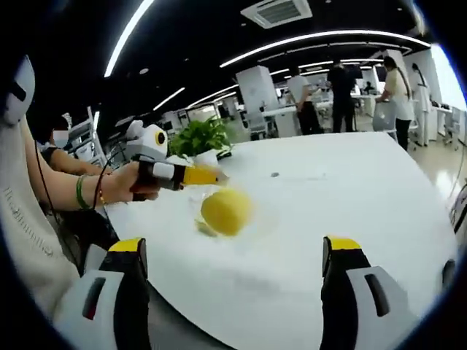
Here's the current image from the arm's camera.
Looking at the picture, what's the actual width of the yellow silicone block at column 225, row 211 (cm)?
8.0
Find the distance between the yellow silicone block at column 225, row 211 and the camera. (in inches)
8.7
